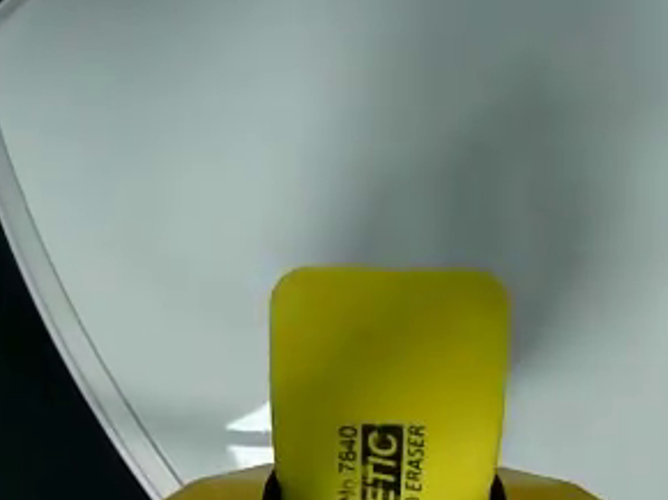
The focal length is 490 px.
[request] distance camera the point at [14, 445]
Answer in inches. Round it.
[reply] 7 inches
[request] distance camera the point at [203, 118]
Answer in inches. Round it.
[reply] 7 inches
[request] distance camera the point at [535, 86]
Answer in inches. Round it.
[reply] 6 inches
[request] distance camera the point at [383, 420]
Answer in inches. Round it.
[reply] 3 inches
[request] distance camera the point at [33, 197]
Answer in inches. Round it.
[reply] 7 inches
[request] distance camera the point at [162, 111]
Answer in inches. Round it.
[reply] 7 inches
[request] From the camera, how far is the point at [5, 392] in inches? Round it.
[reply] 7 inches
